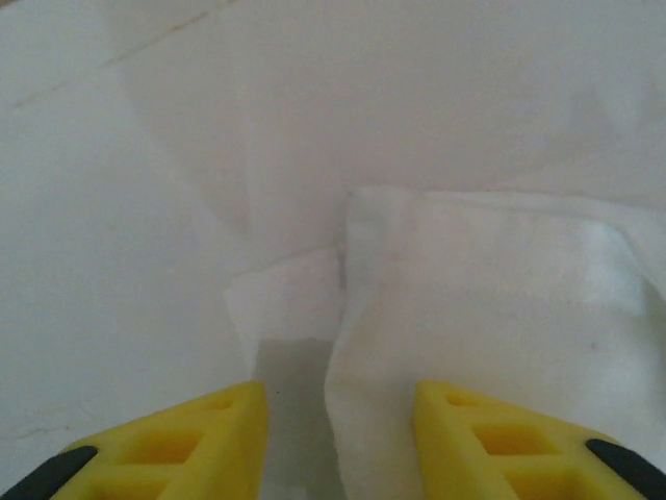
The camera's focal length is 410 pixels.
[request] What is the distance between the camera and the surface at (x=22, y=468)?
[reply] 11.4 cm.
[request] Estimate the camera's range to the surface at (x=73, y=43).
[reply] 11.9 cm.
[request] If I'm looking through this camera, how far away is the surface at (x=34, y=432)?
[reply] 11.4 cm.
